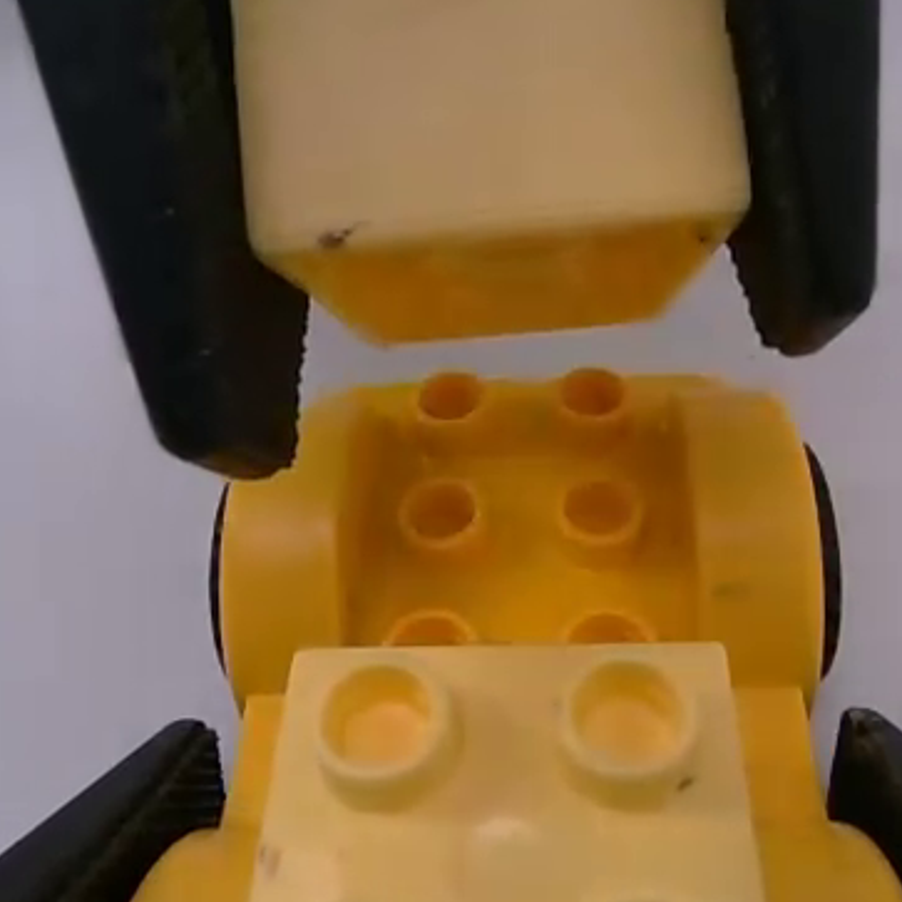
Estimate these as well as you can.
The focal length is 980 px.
Please say distance from gripper finger tip until the pale yellow block at pixel (500, 836). A rough figure will do. 0.03 m
